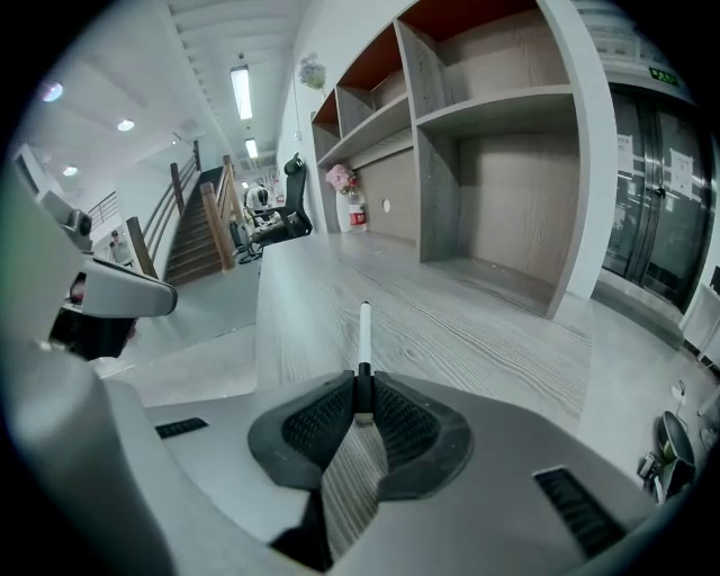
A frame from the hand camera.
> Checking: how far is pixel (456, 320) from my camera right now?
18.5 cm
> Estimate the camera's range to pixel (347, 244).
56.1 cm
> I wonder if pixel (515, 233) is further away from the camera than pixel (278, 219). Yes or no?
no
